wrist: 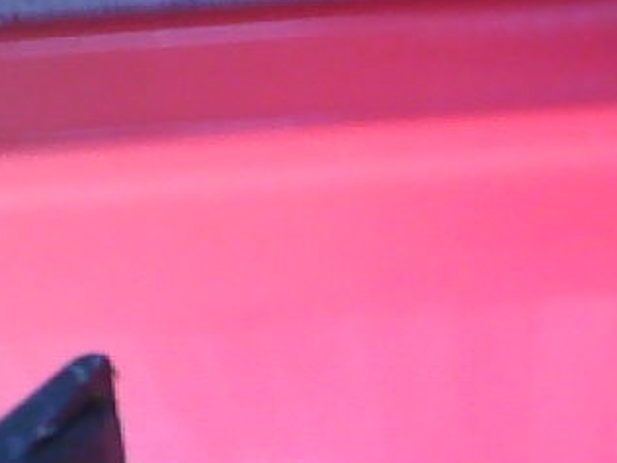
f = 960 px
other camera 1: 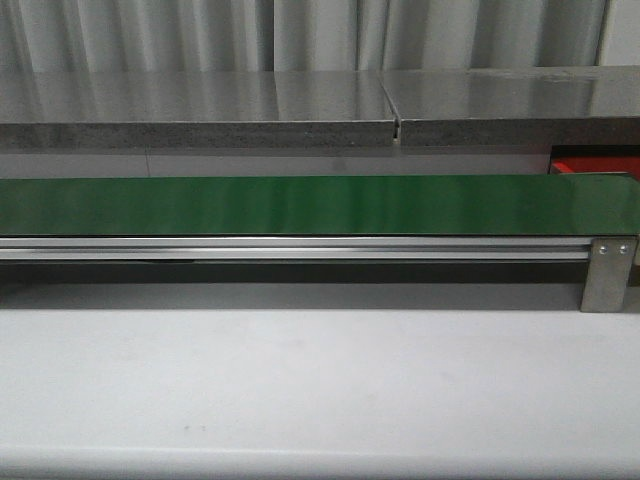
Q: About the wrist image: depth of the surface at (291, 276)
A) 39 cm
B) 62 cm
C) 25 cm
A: C)
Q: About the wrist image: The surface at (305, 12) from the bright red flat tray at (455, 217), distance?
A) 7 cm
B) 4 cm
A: A)
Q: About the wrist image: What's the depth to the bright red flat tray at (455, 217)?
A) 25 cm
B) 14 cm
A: A)
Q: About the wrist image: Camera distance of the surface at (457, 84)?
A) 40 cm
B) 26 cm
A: B)
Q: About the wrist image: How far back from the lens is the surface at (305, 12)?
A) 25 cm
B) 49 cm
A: A)
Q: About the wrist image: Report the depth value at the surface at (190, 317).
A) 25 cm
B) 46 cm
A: A)
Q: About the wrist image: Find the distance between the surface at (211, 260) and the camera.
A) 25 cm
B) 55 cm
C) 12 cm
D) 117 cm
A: A)
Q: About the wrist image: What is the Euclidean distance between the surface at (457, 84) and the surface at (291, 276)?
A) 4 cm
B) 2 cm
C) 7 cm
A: C)
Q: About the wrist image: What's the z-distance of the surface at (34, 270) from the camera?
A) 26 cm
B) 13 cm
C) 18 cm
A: A)
